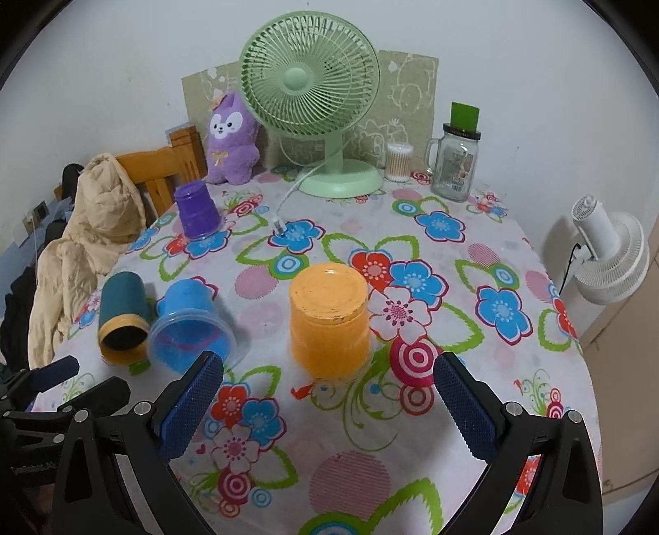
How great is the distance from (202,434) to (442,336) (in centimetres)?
23.4

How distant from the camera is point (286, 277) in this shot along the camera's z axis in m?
0.29

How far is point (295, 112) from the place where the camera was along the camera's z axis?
0.30m

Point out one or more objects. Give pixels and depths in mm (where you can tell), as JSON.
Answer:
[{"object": "cotton swab tub", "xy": [398, 161], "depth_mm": 445}, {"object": "glass jar mug", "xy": [455, 164]}, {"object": "purple cup", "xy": [197, 212], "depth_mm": 331}, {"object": "table", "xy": [454, 288], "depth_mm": 264}, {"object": "blue cup", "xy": [190, 325]}, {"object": "orange cup", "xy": [329, 319], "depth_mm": 152}]

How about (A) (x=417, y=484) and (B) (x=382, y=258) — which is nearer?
(A) (x=417, y=484)

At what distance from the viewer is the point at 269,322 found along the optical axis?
9.65 inches

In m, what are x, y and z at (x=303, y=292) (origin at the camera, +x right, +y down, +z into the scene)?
(-0.015, 0.007, 0.165)

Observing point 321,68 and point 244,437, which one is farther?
point 321,68

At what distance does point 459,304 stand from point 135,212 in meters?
0.87

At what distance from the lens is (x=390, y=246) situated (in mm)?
323

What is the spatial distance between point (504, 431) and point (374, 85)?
375mm

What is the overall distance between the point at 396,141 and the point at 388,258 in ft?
1.12

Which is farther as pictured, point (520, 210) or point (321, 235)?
point (520, 210)

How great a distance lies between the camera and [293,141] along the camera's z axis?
20.50 inches

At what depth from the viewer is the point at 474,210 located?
394 millimetres

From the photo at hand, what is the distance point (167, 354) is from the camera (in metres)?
0.19

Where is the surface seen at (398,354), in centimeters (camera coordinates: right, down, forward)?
(6.3, 6.4, 21.3)

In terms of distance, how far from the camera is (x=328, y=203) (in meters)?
0.41
